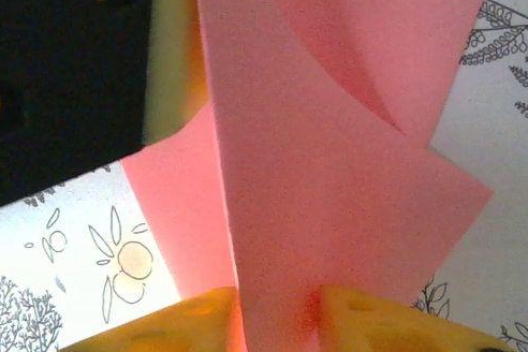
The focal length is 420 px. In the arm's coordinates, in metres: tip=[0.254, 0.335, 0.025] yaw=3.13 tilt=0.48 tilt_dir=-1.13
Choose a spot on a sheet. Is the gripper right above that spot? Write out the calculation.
Sheet: at (336, 104)
Spot straight below the gripper: (280, 306)
Offset right in the image ≈ 0.013 m
Offset up in the image ≈ 0.045 m
Image right, in the arm's axes = (cos(yaw), sin(yaw)) = (cos(3.13), sin(3.13)) = (-1.000, 0.012)
Image up, in the arm's axes = (-sin(yaw), cos(yaw)) = (-0.012, -1.000)
Move = offset right * image right + offset up * image up = 0.013 * (-1.000, 0.012) + 0.045 * (-0.012, -1.000) = (-0.014, -0.045) m
New position = tip + move = (0.254, 0.335) + (-0.014, -0.045) = (0.240, 0.290) m
Distance to move = sqrt((-0.014)^2 + (-0.045)^2) = 0.047 m
Lined up (within 0.02 m)? 0.047 >= 0.02, so no
